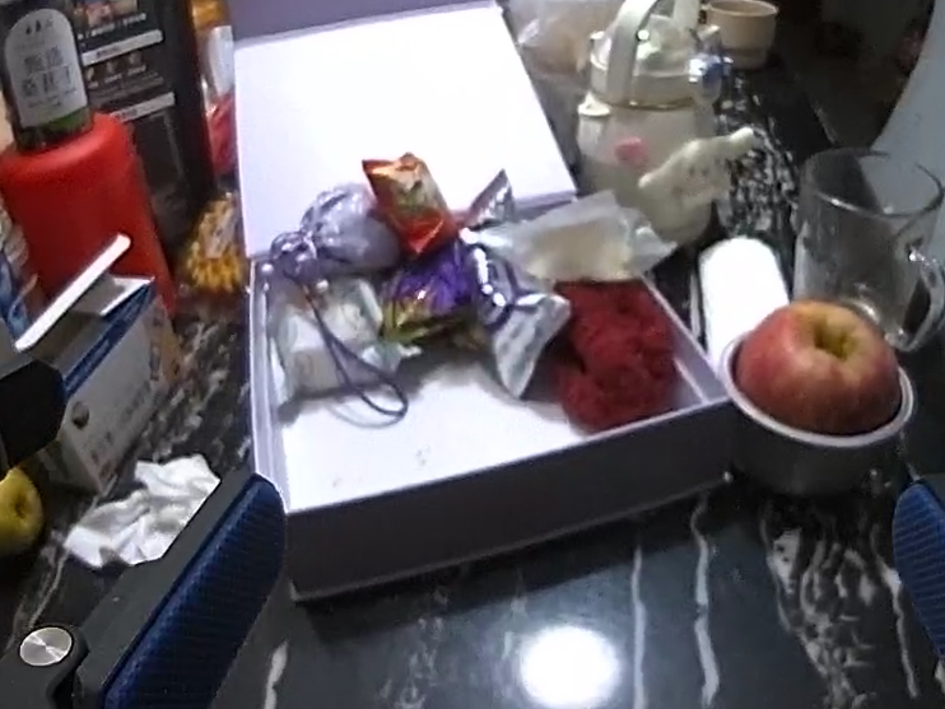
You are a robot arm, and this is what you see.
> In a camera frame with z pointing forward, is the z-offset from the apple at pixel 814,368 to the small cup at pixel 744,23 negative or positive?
Positive
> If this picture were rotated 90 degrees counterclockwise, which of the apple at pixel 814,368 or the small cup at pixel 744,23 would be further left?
The small cup
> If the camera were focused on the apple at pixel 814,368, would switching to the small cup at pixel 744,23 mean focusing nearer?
No
